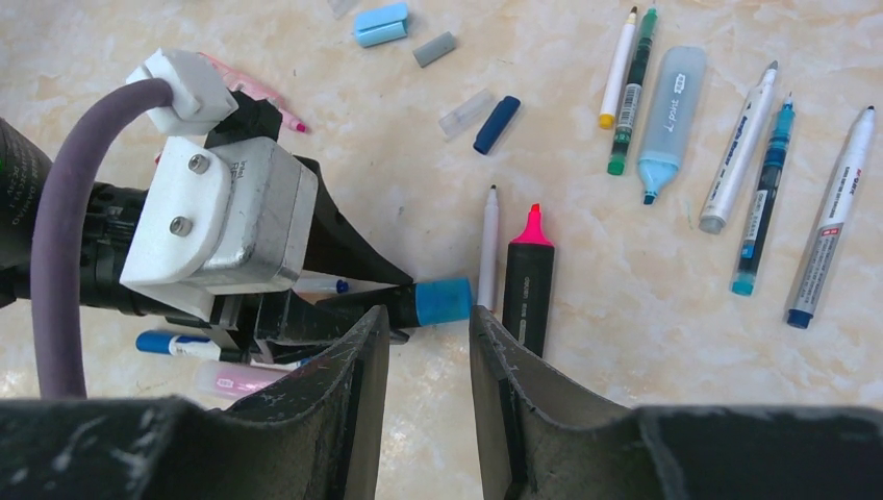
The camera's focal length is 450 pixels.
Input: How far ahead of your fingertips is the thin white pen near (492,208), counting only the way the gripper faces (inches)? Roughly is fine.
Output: 5 in
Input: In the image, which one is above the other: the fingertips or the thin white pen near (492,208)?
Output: the thin white pen near (492,208)
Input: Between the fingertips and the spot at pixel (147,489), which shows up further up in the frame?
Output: the fingertips
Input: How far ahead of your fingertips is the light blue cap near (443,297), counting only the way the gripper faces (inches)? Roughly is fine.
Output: 3 in
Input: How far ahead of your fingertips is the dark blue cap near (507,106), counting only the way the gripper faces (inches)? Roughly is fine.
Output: 7 in
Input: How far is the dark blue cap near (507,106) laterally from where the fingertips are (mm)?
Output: 48 mm right
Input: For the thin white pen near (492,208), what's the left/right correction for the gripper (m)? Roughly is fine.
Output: 0.04 m right
